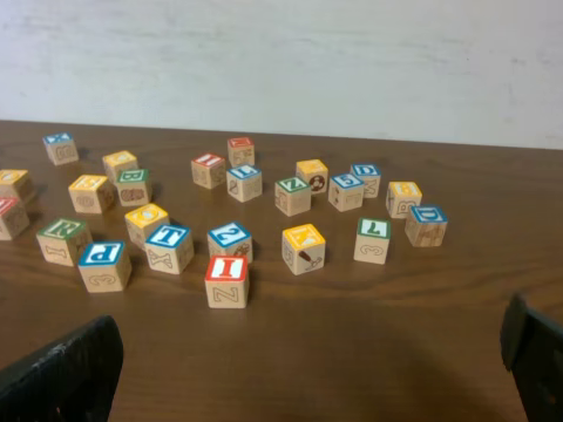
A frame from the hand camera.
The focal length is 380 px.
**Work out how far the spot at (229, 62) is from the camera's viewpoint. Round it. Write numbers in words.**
Fifty-six centimetres

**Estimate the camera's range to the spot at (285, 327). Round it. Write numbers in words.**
Twenty-nine centimetres

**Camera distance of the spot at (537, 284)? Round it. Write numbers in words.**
Thirty-three centimetres

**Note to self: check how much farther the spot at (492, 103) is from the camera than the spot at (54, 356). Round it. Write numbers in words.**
Forty-seven centimetres

